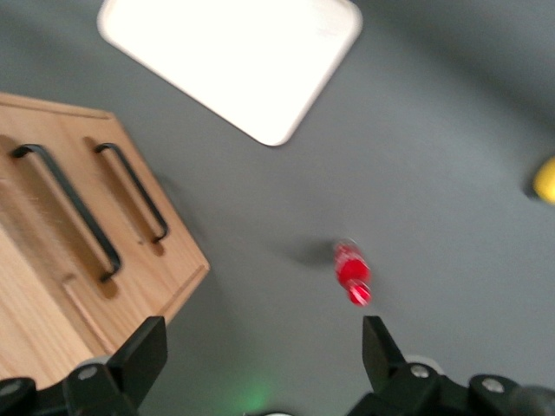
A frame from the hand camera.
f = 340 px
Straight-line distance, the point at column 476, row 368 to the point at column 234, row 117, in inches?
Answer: roughly 27.1 inches
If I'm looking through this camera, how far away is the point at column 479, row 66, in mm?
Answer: roughly 554 millimetres
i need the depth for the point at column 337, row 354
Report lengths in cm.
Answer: roughly 68.6 centimetres
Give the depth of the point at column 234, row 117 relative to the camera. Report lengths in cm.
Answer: roughly 59.9 centimetres
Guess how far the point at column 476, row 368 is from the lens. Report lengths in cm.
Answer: roughly 67.1 centimetres
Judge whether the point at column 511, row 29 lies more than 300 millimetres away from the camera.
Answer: yes
